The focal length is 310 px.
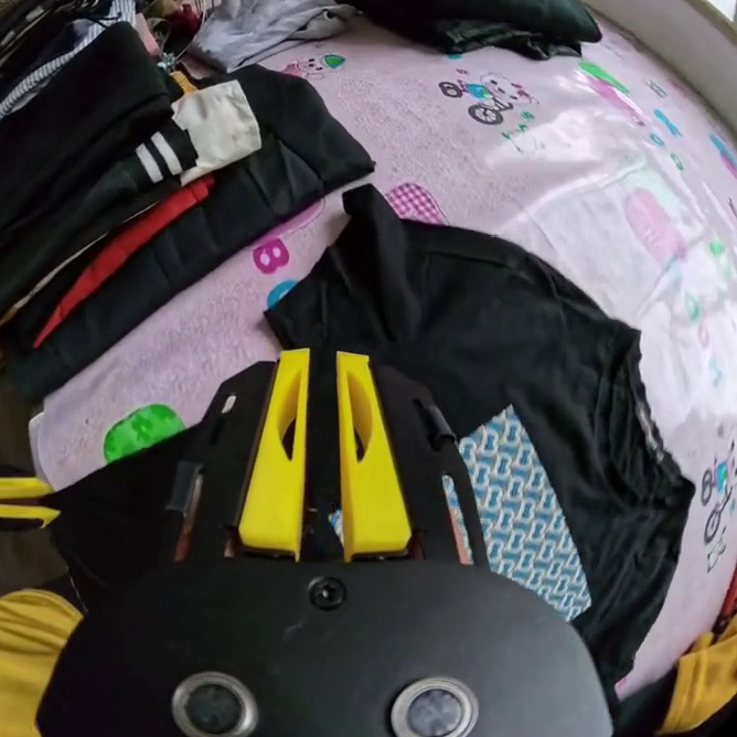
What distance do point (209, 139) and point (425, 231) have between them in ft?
0.79

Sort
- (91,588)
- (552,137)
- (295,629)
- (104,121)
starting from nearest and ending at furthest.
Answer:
(295,629) → (104,121) → (91,588) → (552,137)

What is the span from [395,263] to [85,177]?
30.3cm

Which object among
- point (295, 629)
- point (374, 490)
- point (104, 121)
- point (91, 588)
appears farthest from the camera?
point (91, 588)

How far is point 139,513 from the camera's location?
24.7 cm

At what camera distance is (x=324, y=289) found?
0.945 feet

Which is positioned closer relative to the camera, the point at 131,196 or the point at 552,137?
the point at 131,196

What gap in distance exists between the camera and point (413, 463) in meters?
0.08

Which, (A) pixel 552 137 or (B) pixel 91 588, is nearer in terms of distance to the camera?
(B) pixel 91 588

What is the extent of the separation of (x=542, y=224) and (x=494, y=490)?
0.963 ft

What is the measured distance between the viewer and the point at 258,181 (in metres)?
0.29

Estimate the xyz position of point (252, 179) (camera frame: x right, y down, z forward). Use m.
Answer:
(-0.123, -0.209, 0.284)

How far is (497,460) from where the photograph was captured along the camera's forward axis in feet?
0.87

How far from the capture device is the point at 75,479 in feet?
0.81

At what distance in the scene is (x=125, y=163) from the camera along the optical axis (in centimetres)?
18.0

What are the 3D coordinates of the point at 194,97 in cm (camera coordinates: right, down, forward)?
(-16.9, -28.3, 20.8)

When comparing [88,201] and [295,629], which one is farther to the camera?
[88,201]

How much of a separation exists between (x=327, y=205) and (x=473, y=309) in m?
0.20

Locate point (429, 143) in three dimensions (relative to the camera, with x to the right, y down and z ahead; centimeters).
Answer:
(9.1, -28.9, 33.9)

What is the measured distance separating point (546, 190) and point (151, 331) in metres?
0.51

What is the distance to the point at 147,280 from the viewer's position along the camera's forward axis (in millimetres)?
273

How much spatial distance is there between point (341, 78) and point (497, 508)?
0.63 m

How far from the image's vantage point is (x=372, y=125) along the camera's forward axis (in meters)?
0.35
